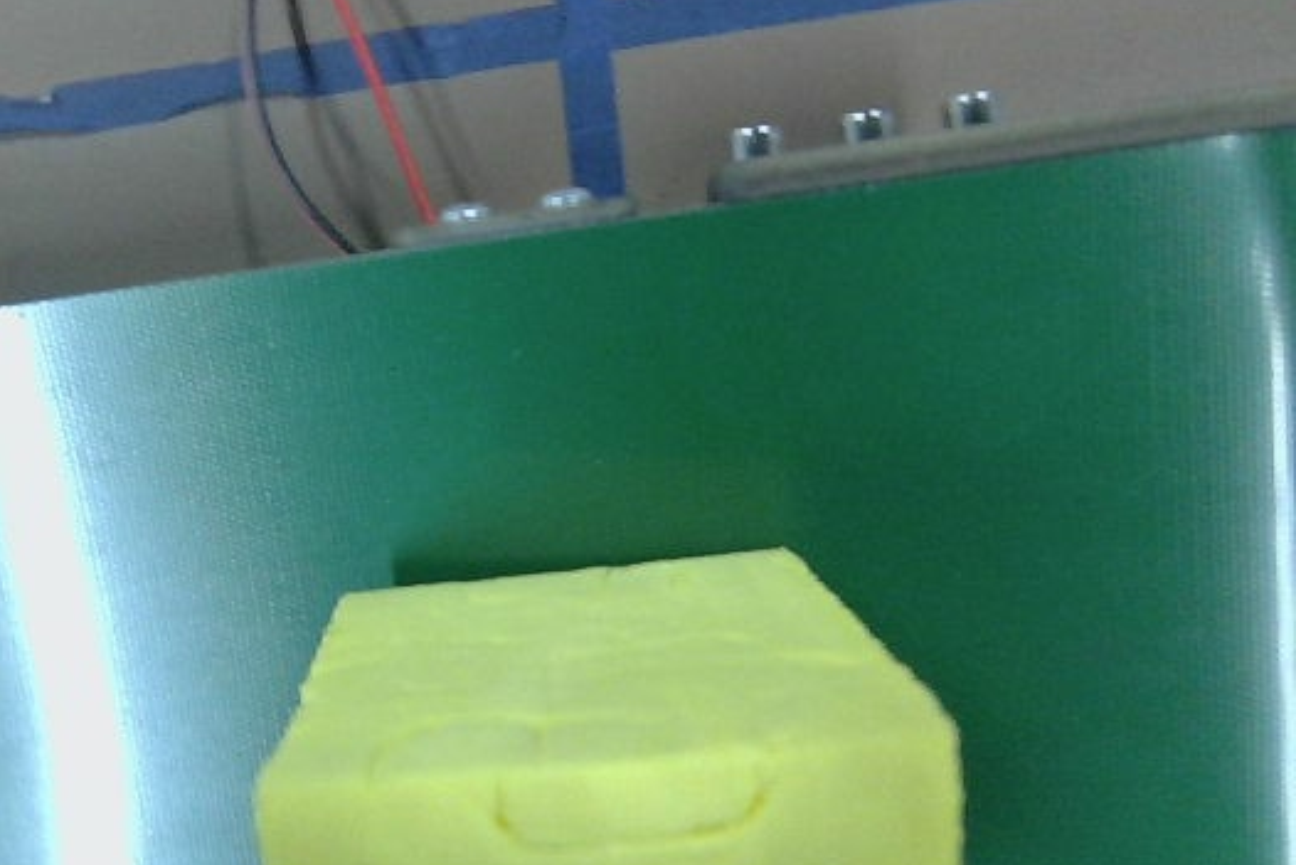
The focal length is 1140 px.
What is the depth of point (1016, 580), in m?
0.154
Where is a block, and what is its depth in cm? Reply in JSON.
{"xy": [607, 836], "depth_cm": 10.6}
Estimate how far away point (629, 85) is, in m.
0.215
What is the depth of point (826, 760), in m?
0.105
